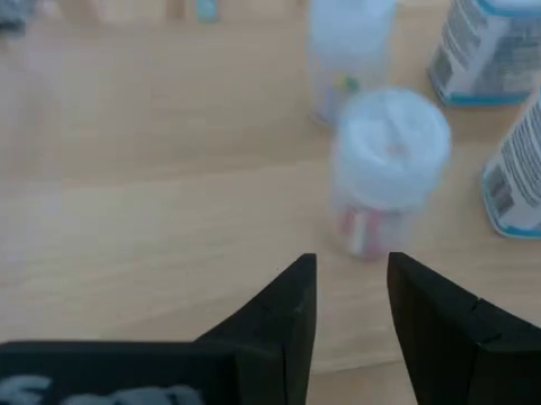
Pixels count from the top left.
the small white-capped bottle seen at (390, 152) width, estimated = 3.0 cm.
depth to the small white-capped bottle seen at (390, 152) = 10.0 cm.
